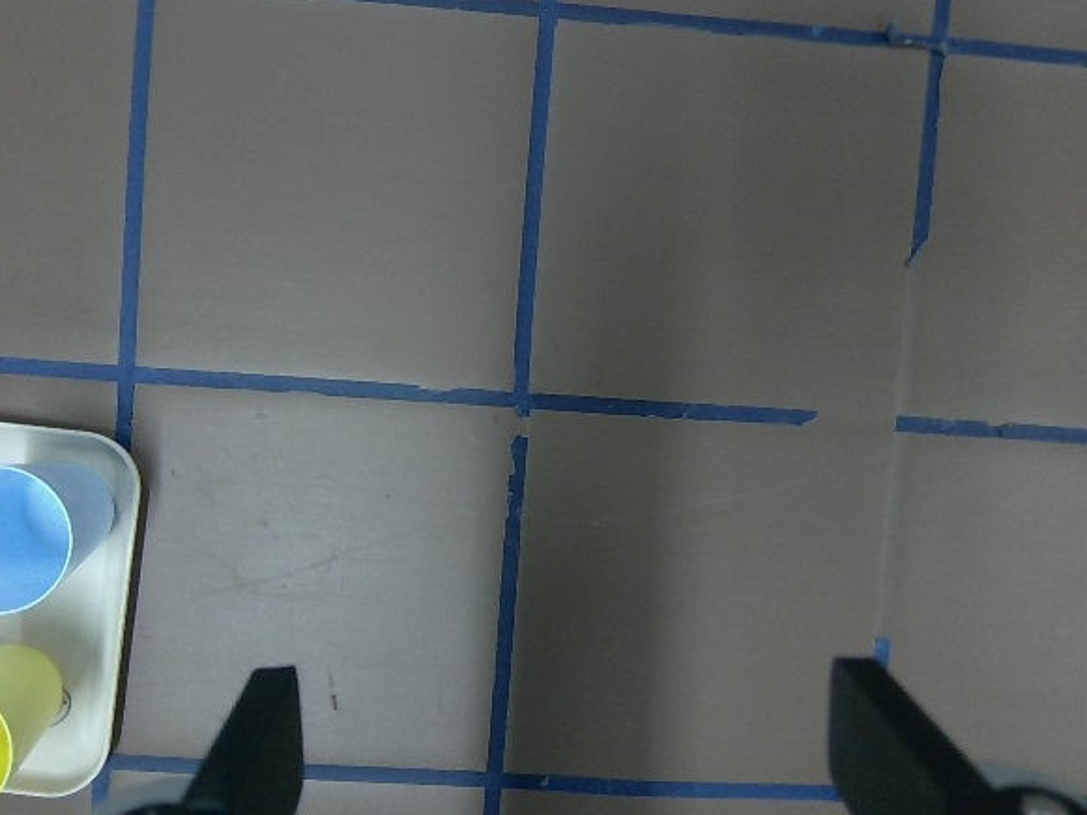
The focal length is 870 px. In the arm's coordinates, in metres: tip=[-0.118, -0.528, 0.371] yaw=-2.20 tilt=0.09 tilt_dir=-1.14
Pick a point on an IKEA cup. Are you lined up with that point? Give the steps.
IKEA cup: at (8, 529)
Going straight down, the gripper lands at: (488, 445)
Offset right in the image ≈ -0.264 m
Offset up in the image ≈ -0.035 m
Image right, in the arm's axes = (cos(yaw), sin(yaw)) = (cos(-2.20), sin(-2.20)) = (-0.589, -0.808)
Image up, in the arm's axes = (-sin(yaw), cos(yaw)) = (0.808, -0.589)
Move = offset right × image right + offset up × image up = -0.264 × (-0.589, -0.808) + (-0.035) × (0.808, -0.589) = (0.127, 0.234) m
Target = tip + move = (-0.118, -0.528) + (0.127, 0.234) = (0.009, -0.294) m
Length of the move = √(0.127² + 0.234²) = 0.266 m
Lined up (within 0.02 m)? 0.266 ≥ 0.02, so no
